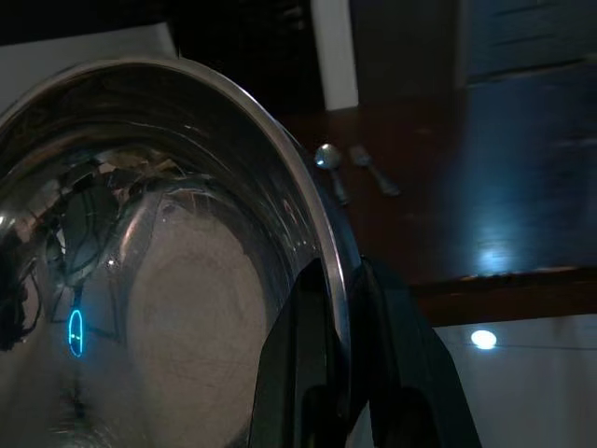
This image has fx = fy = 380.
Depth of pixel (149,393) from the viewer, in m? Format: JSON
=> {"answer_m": 0.139}
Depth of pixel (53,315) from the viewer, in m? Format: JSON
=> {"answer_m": 0.161}
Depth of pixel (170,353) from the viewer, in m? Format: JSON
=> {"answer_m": 0.137}
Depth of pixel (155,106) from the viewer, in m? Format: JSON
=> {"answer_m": 0.129}
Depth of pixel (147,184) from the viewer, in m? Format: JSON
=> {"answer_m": 0.152}
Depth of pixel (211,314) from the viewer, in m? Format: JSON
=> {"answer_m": 0.132}
